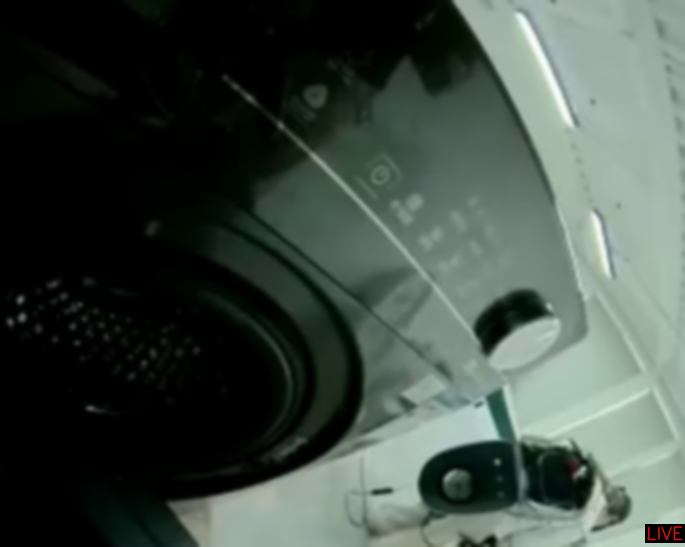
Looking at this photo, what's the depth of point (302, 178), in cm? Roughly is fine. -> roughly 20 centimeters
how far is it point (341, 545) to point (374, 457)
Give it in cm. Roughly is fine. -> roughly 80 centimeters
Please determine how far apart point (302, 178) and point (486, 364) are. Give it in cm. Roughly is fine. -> roughly 25 centimeters
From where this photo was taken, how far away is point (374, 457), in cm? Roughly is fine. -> roughly 241 centimeters
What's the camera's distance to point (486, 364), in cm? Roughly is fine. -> roughly 36 centimeters
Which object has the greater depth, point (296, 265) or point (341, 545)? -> point (341, 545)
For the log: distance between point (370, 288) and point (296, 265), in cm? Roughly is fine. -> roughly 5 centimeters
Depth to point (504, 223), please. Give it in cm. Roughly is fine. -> roughly 26 centimeters
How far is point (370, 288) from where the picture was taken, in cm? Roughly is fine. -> roughly 26 centimeters
